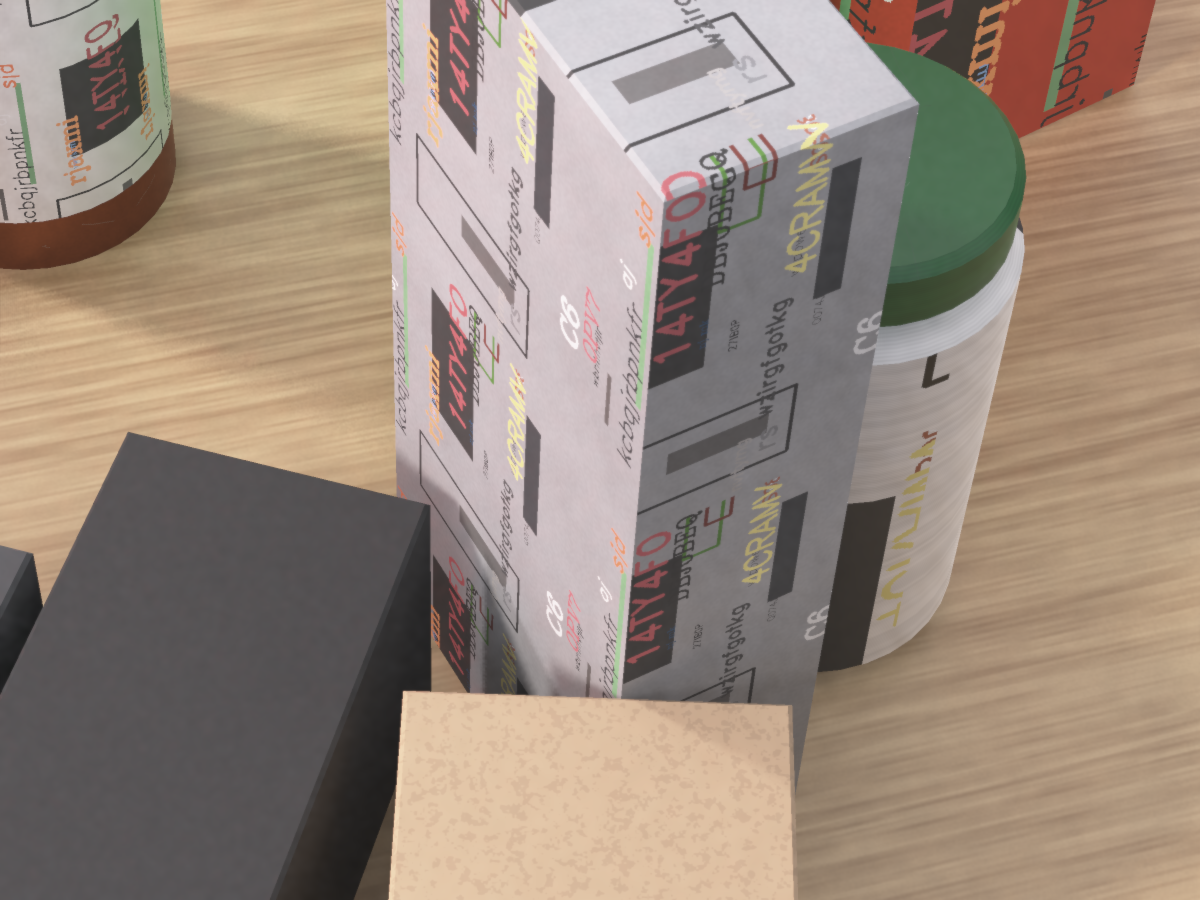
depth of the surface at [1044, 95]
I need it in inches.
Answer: ~26.0 inches
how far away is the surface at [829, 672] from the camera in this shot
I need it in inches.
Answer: ~22.5 inches
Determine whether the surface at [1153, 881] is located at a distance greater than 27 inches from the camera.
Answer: no
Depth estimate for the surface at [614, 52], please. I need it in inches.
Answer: ~15.9 inches
